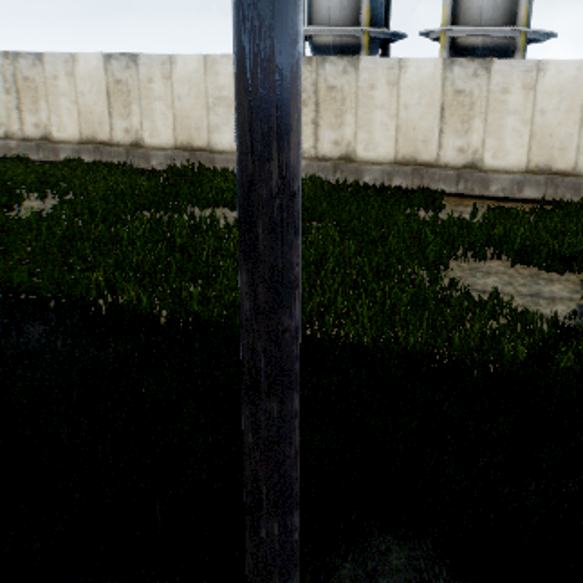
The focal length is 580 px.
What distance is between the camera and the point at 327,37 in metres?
22.1

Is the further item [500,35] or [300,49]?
[500,35]

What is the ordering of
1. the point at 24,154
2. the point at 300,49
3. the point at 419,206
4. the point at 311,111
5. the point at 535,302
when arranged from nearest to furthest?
1. the point at 300,49
2. the point at 535,302
3. the point at 419,206
4. the point at 311,111
5. the point at 24,154

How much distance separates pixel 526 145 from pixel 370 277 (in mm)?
9336

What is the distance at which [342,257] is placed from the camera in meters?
9.65

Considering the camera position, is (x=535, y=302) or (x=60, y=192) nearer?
(x=535, y=302)

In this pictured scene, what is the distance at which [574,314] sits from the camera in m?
7.33

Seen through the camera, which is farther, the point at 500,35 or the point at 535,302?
the point at 500,35

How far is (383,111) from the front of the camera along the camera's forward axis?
52.7ft

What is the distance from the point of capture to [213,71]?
17726 millimetres

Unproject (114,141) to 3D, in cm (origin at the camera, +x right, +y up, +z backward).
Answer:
(-585, 506, -1990)

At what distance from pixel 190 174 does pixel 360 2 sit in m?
10.4

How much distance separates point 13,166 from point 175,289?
12355mm

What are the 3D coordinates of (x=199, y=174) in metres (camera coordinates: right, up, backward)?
(-2.71, 3.56, -17.68)

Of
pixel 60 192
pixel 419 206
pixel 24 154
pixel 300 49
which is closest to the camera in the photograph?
pixel 300 49

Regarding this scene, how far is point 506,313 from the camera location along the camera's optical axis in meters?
7.43

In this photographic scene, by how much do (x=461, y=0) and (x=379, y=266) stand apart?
52.0ft

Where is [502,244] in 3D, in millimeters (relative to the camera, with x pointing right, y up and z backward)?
(3840, 846, -10075)

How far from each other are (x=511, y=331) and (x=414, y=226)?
456 cm

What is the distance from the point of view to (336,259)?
30.2 ft

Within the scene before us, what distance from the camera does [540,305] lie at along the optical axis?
7.96 meters

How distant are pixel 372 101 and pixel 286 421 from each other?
50.4 feet

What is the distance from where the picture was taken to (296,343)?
2063mm
